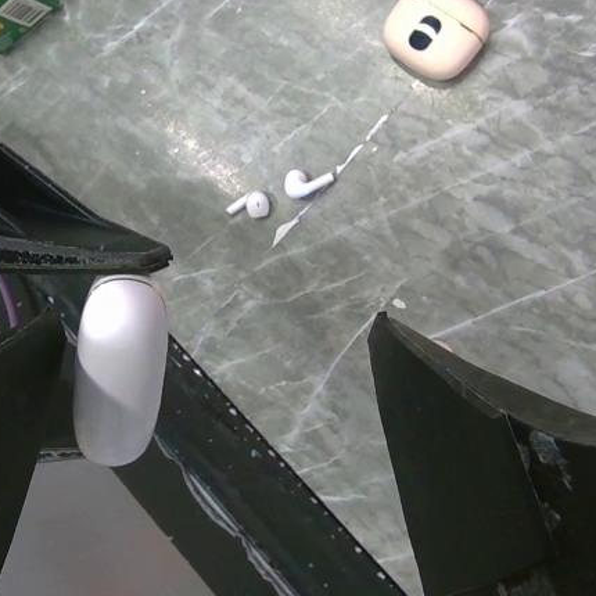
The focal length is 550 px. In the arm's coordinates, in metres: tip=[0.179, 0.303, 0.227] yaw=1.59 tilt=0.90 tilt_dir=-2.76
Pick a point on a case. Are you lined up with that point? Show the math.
Case: at (119, 367)
Spot straight below the gripper: (370, 273)
Offset right in the picture ~ -0.015 m
Offset up in the picture ~ -0.009 m
Picture right, in the arm's axes = (cos(yaw), sin(yaw)) = (cos(1.59), sin(1.59)) = (-0.019, 1.000)
Picture up, in the arm's axes = (-sin(yaw), cos(yaw)) = (-1.000, -0.019)
Move = offset right * picture right + offset up * picture up = -0.015 * (-0.019, 1.000) + (-0.009) * (-1.000, -0.019) = (0.009, -0.015) m
New position = tip + move = (0.179, 0.303) + (0.009, -0.015) = (0.188, 0.288) m
Distance to move = sqrt(0.009**2 + (-0.015)**2) = 0.017 m
Lined up (within 0.02 m)? 0.017 < 0.02, so yes
